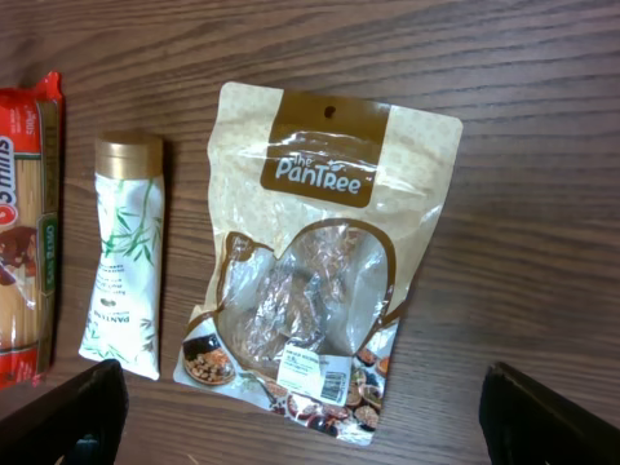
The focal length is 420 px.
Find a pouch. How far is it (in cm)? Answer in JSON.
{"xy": [324, 194], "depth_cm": 26.1}
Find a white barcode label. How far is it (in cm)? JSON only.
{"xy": [324, 375], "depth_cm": 28.4}
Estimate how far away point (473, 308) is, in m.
0.266
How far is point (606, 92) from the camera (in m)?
0.221
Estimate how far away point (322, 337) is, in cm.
28.3
